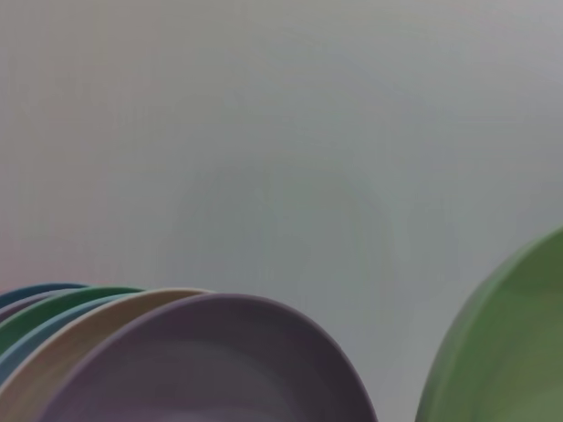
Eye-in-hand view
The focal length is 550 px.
Query: does the spot at pixel <301, 258> sit further than 67 centimeters away from the lens
(yes/no)
Result: No
Query: closer one? the spot at pixel <142, 185> / the spot at pixel <499, 16>
Reply in plain English.
Result: The spot at pixel <142, 185> is nearer.
Query: Could you work out the distance between the spot at pixel <155, 230> and the spot at pixel <415, 351> in centimeters? Reply in plain English.
Result: About 22.5 centimeters apart.
